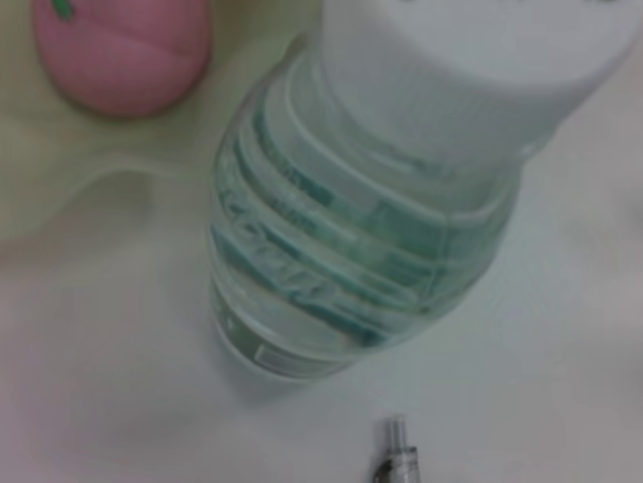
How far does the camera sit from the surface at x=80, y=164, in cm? 22.9 cm
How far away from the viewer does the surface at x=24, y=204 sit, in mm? 223 mm
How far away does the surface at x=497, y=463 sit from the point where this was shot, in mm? 224 mm
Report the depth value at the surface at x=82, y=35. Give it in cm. 21.0 cm
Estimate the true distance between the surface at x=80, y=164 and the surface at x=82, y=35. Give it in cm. 4.6 cm
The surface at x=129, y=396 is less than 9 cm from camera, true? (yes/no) no
